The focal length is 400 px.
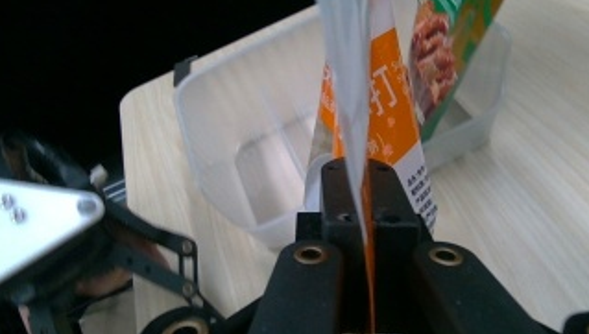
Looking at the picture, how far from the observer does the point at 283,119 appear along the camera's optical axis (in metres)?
0.399

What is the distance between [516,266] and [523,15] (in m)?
0.278

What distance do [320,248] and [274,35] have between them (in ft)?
0.975

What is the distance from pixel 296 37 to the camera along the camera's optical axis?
0.347 meters

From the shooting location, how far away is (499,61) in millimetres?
285

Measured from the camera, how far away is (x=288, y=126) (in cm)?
40.1

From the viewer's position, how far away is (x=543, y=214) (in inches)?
10.99

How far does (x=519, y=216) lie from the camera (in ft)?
0.931

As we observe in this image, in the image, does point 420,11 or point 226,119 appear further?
point 226,119

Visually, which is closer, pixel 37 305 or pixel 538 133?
pixel 37 305

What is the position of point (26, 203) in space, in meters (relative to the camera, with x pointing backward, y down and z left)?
(-0.163, 0.014, 0.105)

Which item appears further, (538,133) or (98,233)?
(538,133)

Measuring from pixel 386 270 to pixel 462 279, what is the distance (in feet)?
0.054

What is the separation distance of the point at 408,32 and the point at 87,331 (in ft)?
1.462

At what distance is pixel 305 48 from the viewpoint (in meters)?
0.357

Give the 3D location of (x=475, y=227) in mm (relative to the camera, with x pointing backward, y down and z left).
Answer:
(-289, 45, -133)

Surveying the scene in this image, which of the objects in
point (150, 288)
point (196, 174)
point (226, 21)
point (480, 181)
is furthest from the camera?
point (226, 21)

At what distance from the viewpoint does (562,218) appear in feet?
0.897

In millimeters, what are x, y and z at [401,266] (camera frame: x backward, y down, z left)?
(-75, 19, -20)

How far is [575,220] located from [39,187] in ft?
1.040

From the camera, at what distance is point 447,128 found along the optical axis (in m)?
0.344

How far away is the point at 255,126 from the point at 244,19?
0.712 metres

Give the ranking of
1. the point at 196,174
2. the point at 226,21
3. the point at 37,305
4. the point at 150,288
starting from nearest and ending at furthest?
the point at 37,305 < the point at 196,174 < the point at 150,288 < the point at 226,21
